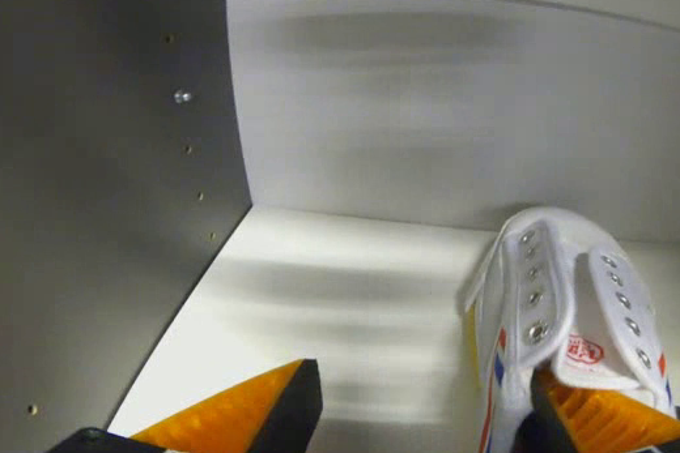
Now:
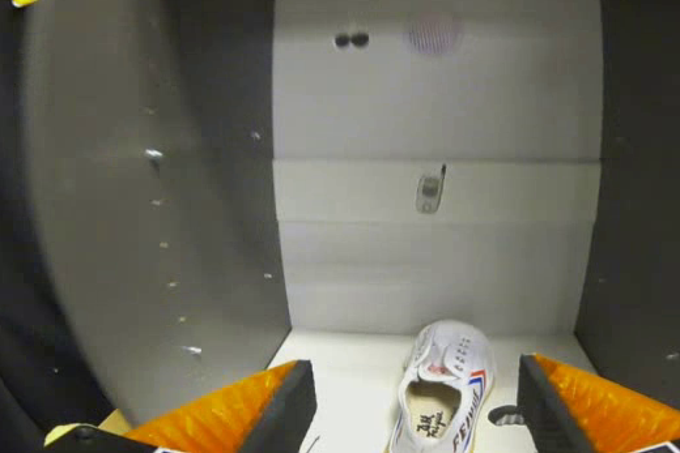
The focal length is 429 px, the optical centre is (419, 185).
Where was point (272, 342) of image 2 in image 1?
[210, 230]
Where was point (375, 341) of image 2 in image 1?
[407, 239]
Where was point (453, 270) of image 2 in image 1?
[573, 106]
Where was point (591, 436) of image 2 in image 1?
on the gripper
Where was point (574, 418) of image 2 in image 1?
on the gripper
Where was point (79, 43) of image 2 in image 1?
out of view
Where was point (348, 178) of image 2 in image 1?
out of view
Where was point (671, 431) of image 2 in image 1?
on the gripper
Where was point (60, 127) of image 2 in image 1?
out of view
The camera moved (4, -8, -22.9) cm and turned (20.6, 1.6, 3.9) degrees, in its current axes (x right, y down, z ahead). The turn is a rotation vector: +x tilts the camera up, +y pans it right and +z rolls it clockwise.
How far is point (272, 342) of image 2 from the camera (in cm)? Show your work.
In image 1: (210, 230)
Lens distortion: too large to triangulate
Estimated depth ≈ 41.2 cm
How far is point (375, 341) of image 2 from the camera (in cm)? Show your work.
In image 1: (407, 239)
Lens distortion: too large to triangulate
Estimated depth ≈ 46.1 cm
